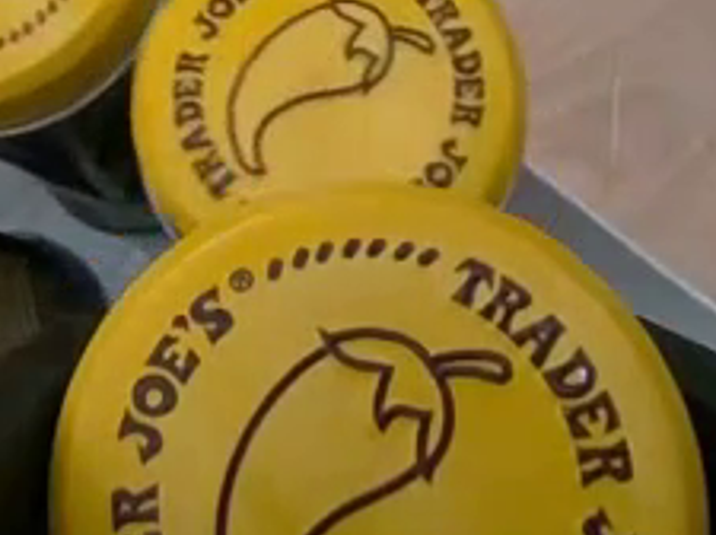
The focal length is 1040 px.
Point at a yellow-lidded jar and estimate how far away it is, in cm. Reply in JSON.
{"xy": [329, 68], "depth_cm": 12.1}
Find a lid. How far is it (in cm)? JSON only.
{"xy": [377, 488], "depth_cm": 7.4}
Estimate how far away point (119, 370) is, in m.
0.08
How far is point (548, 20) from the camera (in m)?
0.24
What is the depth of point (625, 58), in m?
0.23
